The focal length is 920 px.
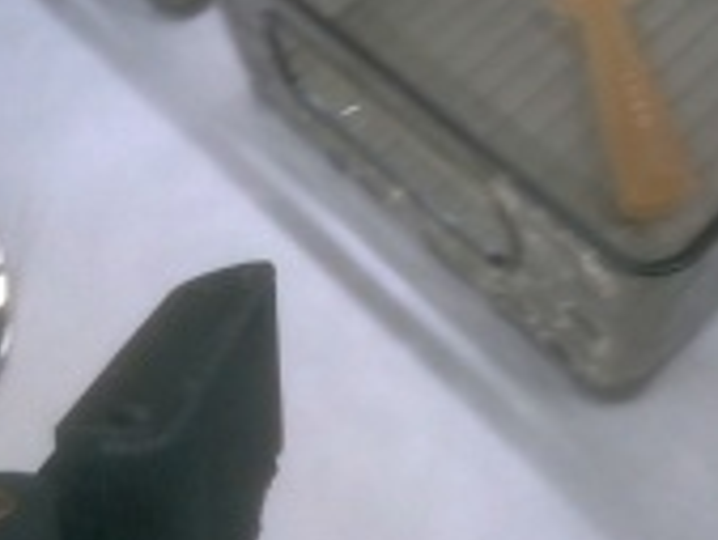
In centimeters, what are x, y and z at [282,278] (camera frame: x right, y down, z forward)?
(-2.0, 0.2, 25.7)

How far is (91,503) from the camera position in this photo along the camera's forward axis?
0.069 meters

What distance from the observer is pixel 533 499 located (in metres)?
0.220

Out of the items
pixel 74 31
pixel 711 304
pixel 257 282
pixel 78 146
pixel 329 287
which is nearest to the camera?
pixel 257 282

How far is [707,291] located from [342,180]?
0.111 meters

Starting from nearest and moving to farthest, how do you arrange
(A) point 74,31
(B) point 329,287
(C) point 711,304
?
(C) point 711,304 → (B) point 329,287 → (A) point 74,31

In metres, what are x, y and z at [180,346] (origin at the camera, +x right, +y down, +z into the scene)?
(-0.015, 0.007, 0.083)

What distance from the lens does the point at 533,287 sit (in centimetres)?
20.4

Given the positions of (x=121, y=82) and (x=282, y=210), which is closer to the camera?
(x=282, y=210)

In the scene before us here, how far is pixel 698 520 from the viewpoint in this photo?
21.1cm

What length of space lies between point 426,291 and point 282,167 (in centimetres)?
5.9

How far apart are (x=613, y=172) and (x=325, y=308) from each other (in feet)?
0.289

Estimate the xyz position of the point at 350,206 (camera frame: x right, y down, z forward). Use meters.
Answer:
(-0.002, -0.018, 0.264)

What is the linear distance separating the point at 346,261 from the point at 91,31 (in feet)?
0.406

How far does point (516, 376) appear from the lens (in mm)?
234

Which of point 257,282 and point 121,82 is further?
point 121,82

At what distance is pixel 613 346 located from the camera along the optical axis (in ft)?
0.639

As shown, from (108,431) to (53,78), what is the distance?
0.836 feet

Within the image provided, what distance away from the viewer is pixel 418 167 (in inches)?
8.22

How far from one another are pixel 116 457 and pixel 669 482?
17.8cm

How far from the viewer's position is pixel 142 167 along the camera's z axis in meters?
0.281

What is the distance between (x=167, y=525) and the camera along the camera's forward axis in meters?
0.070

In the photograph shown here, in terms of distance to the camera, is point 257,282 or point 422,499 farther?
point 422,499
